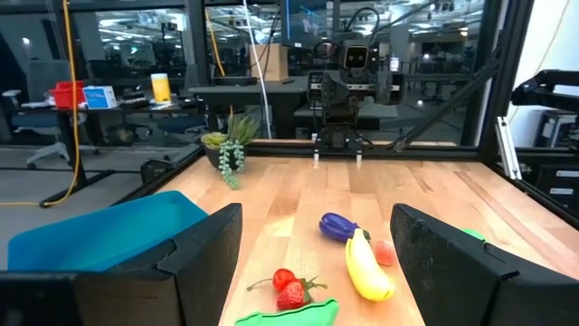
required lateral move for the blue tupperware = left
pre-approach gripper alignment for the eggplant located at (336,226) (millimeters; positive means left and down) = (-50, 160)
the banana lateral side relative to the gripper = right
the banana forward distance from tips along the gripper's axis (millimeters) = 132
the green pea pod from gripper fingertips (millimeters) = 185
